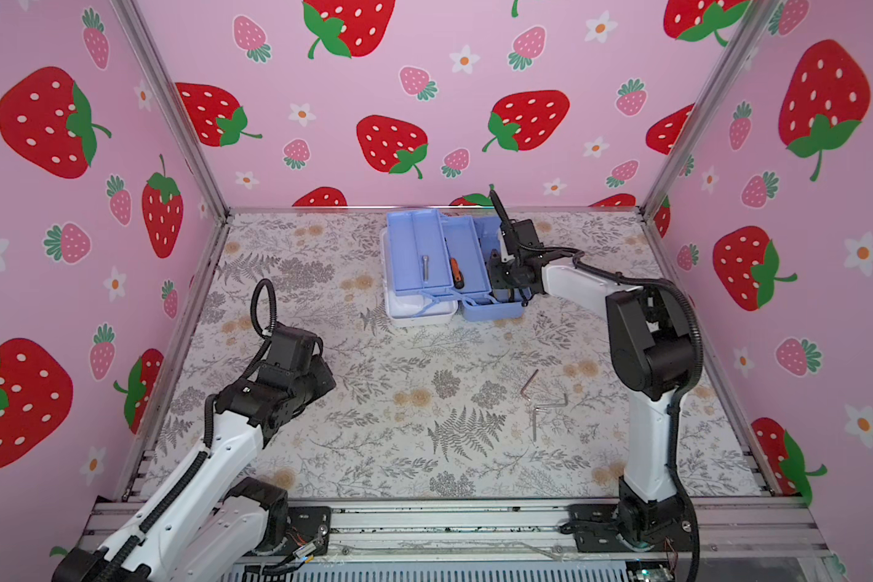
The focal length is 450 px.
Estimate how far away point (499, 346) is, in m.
0.985
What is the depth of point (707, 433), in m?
0.861
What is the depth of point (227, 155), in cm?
114.7
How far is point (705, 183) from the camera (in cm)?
104.3
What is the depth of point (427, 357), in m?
0.967
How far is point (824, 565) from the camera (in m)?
0.733
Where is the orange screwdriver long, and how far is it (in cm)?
(456, 270), 100.0 cm
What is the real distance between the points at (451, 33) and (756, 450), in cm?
103.3
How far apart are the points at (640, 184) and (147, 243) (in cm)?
121.4
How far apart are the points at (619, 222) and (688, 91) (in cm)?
35.1
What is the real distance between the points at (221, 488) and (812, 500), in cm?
95.6
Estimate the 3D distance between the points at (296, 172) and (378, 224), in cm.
25.7
